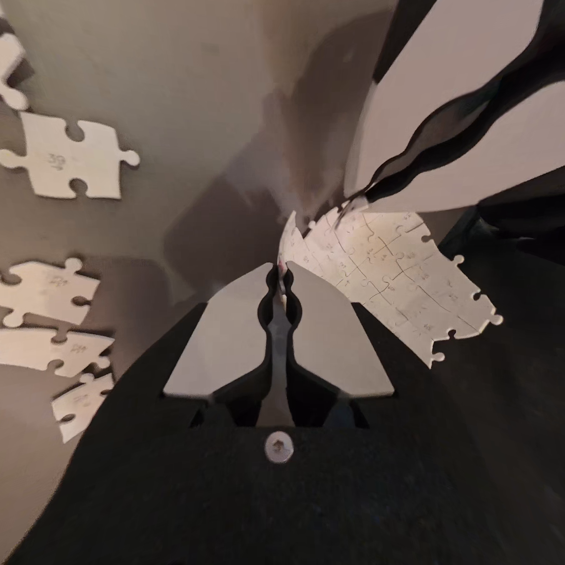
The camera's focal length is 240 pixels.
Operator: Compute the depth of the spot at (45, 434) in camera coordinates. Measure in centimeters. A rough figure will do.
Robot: 12 centimeters.
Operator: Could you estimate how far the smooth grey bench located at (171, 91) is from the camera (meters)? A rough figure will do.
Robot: 0.10 meters.
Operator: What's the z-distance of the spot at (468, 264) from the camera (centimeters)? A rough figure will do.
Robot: 32 centimeters.
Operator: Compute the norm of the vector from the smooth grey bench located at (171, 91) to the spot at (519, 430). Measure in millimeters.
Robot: 397 millimeters.
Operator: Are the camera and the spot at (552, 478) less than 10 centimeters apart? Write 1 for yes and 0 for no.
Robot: 0
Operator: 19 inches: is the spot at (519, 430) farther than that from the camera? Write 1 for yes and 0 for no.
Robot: 0
